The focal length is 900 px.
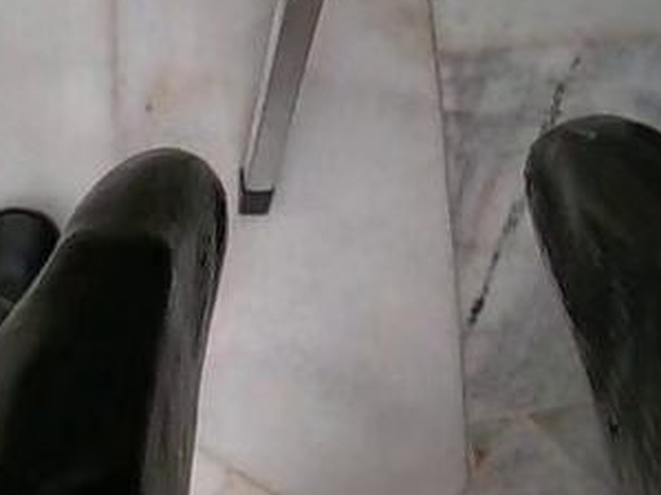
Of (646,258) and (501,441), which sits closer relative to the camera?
(646,258)

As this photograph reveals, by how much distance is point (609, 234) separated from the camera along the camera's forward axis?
0.272 feet

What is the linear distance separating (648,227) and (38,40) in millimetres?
577

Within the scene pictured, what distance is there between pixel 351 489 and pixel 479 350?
0.469 ft

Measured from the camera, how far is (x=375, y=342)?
678 mm

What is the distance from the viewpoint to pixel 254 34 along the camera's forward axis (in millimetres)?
622

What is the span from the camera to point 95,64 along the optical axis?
600 mm

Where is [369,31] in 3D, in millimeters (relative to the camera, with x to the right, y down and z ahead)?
(29, -159, 645)

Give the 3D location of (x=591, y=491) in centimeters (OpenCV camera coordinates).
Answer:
(20.4, 19.1, 73.1)

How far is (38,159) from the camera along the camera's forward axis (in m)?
0.599

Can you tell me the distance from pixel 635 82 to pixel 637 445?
0.671m

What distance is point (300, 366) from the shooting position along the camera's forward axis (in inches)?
26.24

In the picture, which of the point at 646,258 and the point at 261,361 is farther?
the point at 261,361

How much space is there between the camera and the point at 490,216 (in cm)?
68.5

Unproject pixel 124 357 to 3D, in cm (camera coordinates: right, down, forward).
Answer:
(-1.5, 0.8, 6.3)

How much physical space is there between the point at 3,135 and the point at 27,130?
0.055 feet

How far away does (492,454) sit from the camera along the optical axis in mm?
709

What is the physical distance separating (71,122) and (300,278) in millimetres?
200

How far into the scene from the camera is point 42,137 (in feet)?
1.963

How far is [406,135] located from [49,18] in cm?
27.1

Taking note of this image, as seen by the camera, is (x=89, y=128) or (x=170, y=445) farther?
(x=89, y=128)
